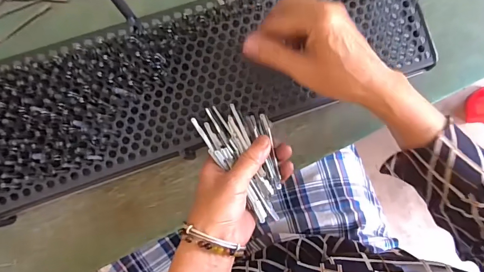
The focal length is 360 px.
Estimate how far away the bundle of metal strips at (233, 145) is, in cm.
35.7
